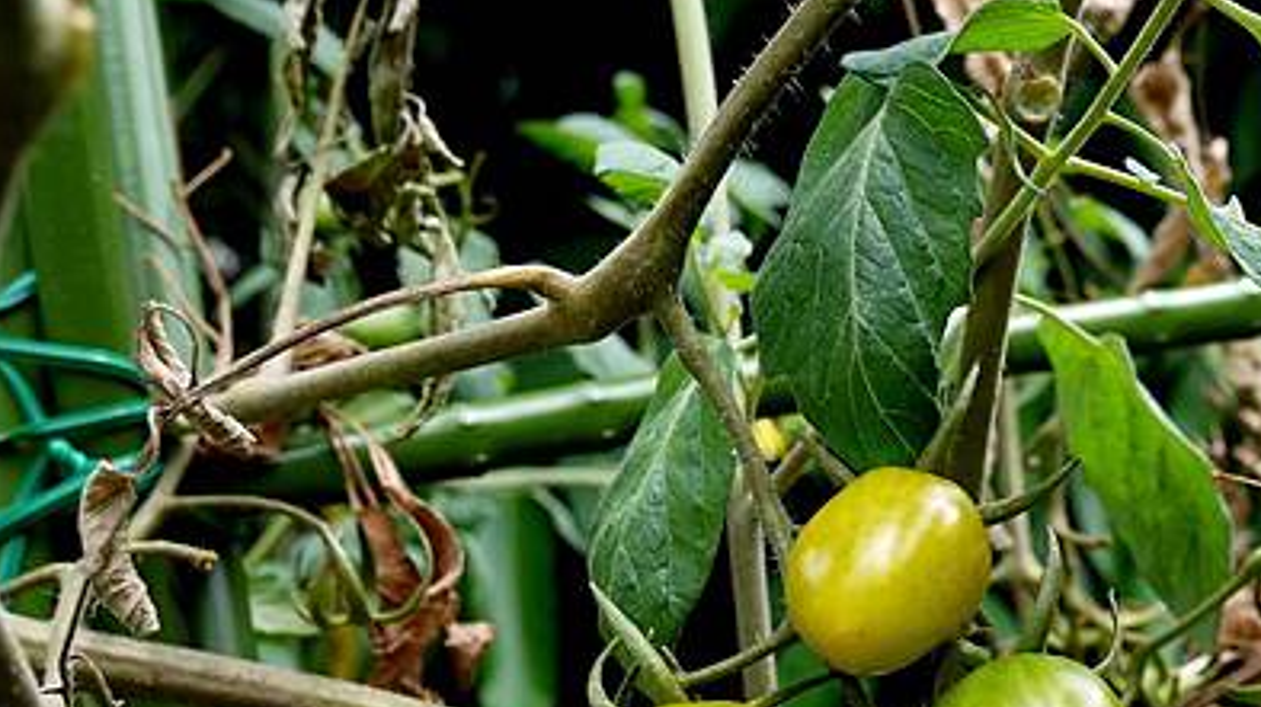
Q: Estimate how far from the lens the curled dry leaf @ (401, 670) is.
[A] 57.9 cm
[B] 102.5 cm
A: A
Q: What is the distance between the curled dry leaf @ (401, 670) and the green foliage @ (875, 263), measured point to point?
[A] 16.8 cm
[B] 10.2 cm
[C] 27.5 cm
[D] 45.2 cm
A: A
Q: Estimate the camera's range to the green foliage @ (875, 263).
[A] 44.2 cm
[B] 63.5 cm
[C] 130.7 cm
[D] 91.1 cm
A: A
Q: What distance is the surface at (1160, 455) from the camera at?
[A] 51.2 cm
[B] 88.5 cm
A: A
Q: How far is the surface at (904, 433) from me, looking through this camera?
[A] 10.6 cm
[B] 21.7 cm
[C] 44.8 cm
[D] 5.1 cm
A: C
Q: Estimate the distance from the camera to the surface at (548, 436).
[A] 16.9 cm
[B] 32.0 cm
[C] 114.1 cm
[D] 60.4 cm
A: D
